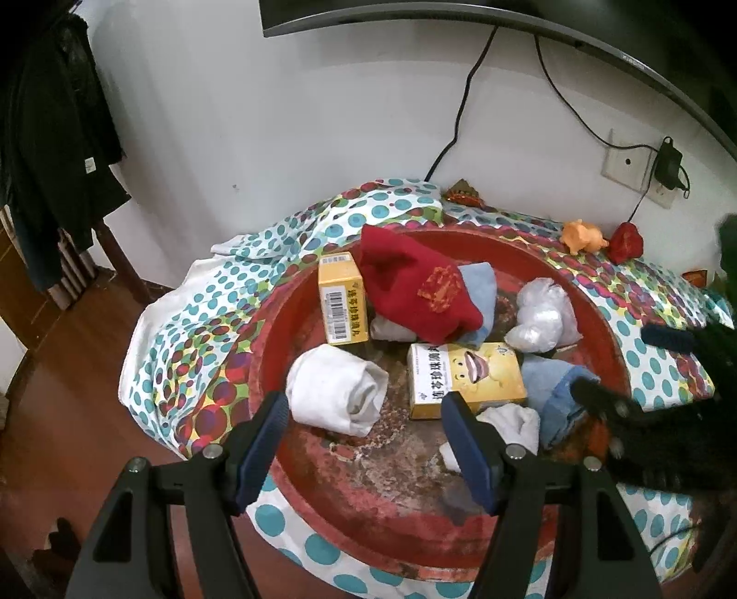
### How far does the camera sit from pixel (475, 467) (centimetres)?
Roughly 7.4 centimetres from the viewpoint.

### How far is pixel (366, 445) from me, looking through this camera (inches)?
7.7 inches, roughly.

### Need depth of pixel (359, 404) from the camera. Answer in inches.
The depth is 6.9 inches.

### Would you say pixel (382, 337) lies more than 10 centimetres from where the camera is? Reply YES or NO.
YES

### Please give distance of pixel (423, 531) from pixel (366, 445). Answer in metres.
roughly 0.078 metres

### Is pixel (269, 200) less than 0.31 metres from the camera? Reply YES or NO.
NO

